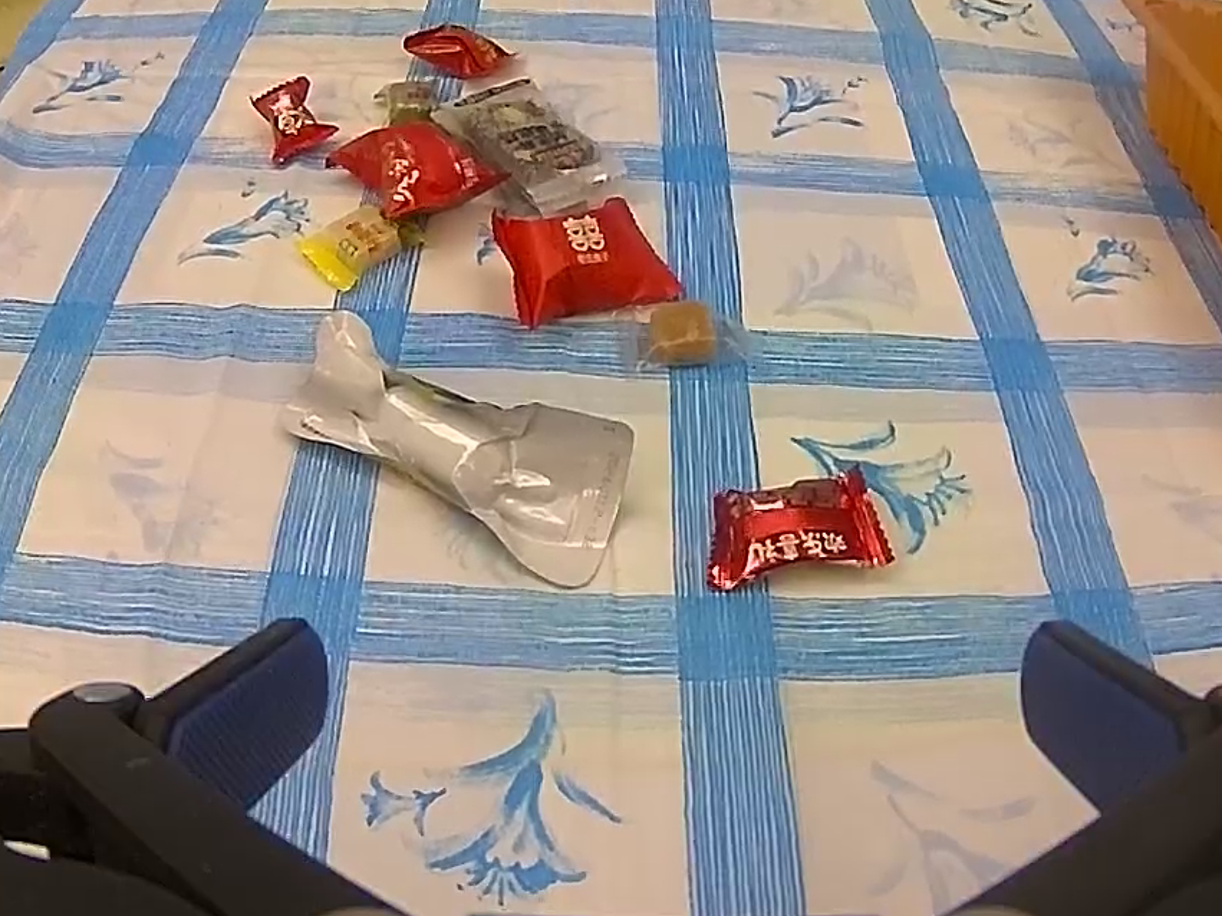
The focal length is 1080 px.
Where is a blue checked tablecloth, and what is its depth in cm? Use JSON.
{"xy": [994, 353], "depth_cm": 39.0}
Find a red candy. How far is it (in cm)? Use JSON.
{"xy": [800, 533], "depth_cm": 31.1}
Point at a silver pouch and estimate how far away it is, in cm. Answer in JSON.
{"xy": [477, 454], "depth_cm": 31.2}
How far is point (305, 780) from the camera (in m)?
0.256
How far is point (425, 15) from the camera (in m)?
0.521
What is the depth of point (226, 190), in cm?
41.8
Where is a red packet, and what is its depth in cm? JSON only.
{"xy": [585, 260], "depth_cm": 36.8}
